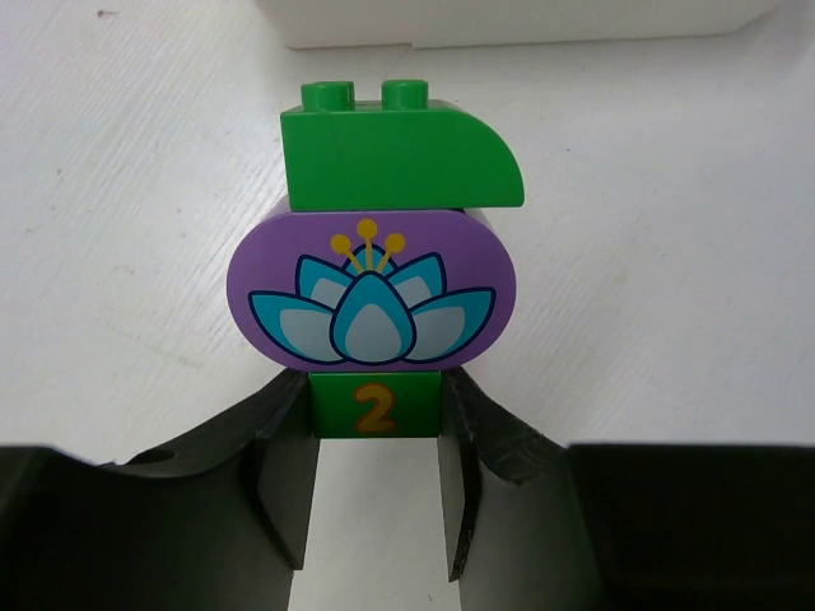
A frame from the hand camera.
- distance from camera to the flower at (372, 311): 4.5 inches
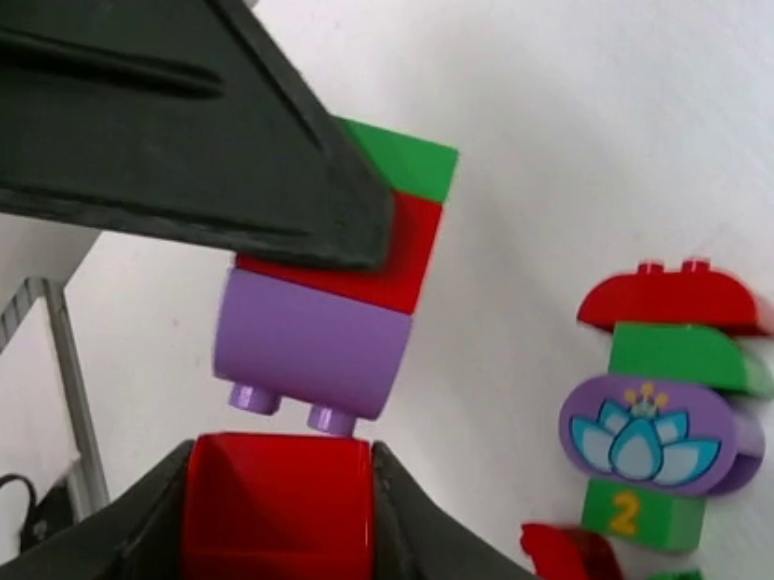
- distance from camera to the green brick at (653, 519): 9.9 inches
